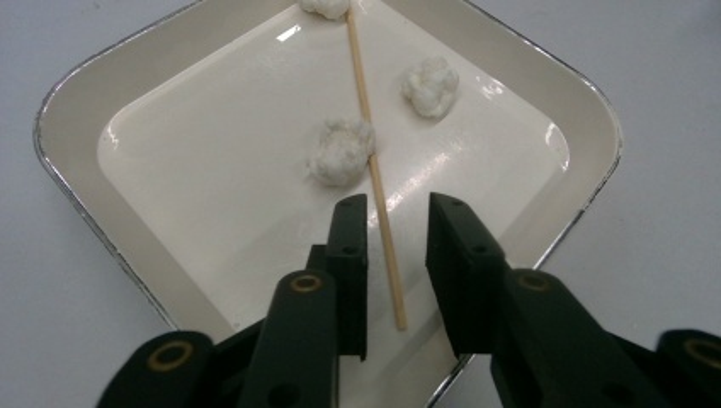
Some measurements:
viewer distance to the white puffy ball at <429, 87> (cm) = 13.1
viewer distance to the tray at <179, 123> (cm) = 13.6
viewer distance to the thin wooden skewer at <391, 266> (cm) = 11.6
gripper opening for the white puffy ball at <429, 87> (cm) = 1.9
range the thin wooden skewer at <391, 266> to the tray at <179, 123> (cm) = 9.3
